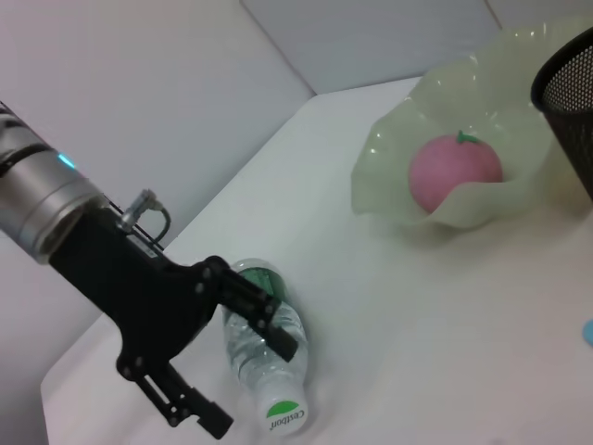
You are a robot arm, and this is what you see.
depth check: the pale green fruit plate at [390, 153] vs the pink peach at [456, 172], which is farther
the pale green fruit plate
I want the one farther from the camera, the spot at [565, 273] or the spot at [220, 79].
the spot at [220, 79]
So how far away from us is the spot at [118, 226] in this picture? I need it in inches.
12.7 inches
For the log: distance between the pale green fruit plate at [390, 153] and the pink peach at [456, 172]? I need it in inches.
4.4 inches
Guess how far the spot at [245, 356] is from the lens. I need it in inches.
15.2 inches
